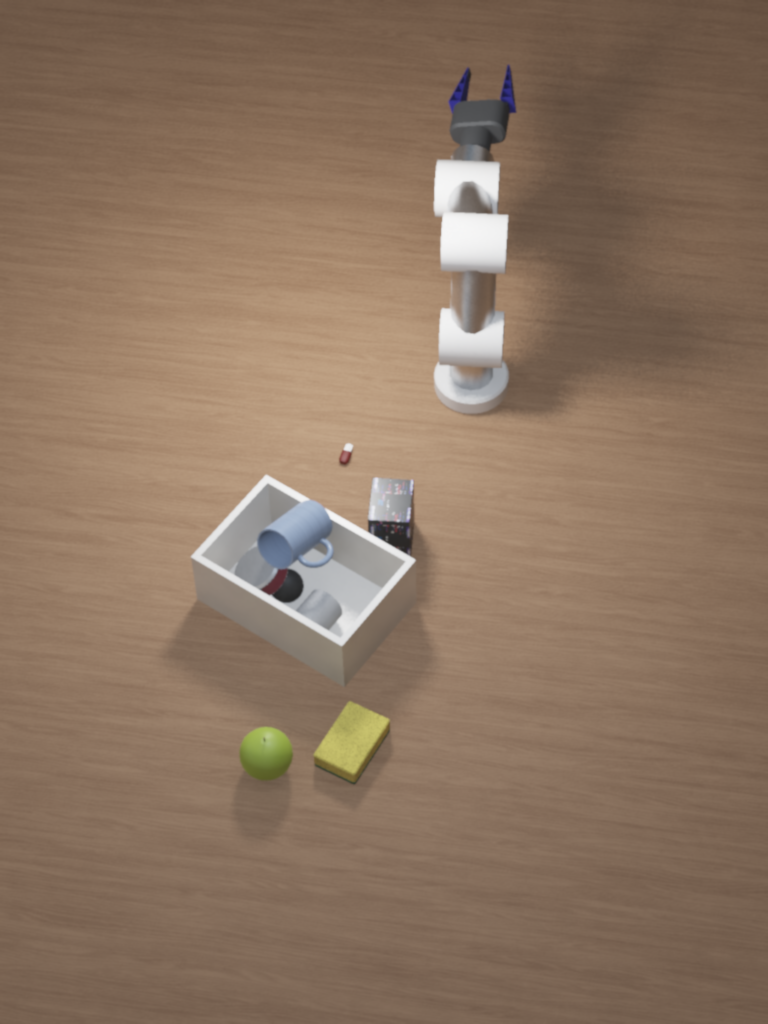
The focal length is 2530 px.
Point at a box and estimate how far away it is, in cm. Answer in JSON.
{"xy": [392, 512], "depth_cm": 411.4}
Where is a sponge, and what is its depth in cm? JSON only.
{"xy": [352, 742], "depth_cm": 395.6}
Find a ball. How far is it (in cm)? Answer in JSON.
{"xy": [290, 588], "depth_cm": 410.9}
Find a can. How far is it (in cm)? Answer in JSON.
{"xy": [259, 572], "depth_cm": 409.2}
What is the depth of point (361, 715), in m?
3.985
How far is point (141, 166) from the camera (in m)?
4.747
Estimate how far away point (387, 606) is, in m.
4.045
